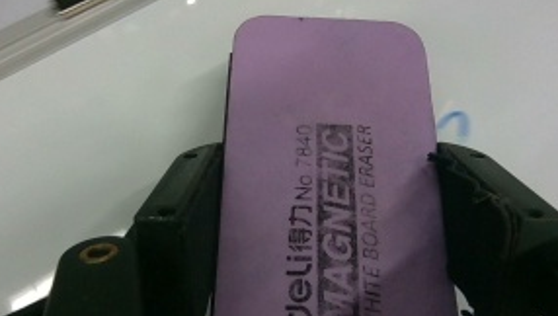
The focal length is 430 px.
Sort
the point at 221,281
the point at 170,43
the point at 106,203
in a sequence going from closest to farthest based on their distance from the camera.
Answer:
the point at 221,281
the point at 106,203
the point at 170,43

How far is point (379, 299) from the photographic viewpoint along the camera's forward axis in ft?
0.26

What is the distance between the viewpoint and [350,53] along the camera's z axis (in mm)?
100

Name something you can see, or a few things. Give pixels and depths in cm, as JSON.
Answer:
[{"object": "purple whiteboard eraser", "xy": [334, 199], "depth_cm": 8.6}]

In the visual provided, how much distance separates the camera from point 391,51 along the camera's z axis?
0.330ft

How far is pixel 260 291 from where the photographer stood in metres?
0.08

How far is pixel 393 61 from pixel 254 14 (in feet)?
0.22

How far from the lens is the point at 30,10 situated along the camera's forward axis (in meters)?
0.15

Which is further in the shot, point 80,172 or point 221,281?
point 80,172

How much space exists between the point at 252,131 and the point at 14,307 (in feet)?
0.27

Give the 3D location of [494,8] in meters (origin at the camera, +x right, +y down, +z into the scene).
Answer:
(0.078, -0.054, 0.150)

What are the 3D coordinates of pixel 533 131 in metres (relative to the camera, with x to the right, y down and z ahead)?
(0.081, -0.008, 0.132)

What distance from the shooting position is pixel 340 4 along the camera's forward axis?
0.495 feet

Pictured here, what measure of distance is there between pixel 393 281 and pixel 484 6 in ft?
0.39

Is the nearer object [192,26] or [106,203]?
[106,203]

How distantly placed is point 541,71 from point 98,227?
150 mm

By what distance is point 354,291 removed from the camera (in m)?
0.08

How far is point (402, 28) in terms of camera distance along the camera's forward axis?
10.3cm
